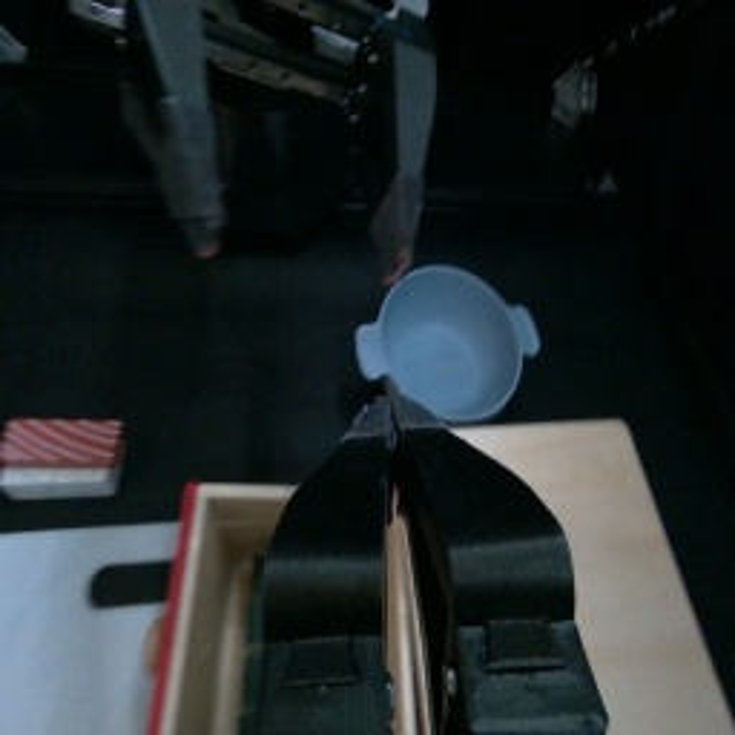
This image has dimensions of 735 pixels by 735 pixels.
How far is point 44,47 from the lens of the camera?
0.555 meters

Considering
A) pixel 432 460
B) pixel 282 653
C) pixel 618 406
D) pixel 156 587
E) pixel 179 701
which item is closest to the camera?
pixel 282 653

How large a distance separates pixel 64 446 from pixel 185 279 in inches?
6.68

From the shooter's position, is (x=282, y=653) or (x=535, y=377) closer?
(x=282, y=653)

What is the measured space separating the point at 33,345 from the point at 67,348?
29 millimetres

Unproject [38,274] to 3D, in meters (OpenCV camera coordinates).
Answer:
(-0.317, -0.066, 0.427)

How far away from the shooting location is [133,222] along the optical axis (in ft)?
1.556

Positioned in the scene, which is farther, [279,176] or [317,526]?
[279,176]

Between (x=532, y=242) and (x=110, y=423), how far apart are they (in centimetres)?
47.2

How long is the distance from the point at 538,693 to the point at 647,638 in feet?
0.693

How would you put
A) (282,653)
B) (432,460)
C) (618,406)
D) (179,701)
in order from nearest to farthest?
(282,653), (432,460), (179,701), (618,406)

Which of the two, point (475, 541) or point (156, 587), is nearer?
point (475, 541)

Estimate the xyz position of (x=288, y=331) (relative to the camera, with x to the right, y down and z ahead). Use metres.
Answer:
(-0.078, -0.024, 0.431)

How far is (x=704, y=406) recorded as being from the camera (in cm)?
46.4

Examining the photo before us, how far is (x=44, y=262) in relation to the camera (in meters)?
0.434

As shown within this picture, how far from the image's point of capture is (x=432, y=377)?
41.4 cm

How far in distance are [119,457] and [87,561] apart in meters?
0.058

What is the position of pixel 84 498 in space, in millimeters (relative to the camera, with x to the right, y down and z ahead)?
(-213, 74, 333)

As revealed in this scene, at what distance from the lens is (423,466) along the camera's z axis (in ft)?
0.321

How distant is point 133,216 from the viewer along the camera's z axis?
18.82 inches

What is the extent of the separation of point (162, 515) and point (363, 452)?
11.21 inches

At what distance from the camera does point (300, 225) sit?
490 mm

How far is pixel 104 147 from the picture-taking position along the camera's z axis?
50.9cm
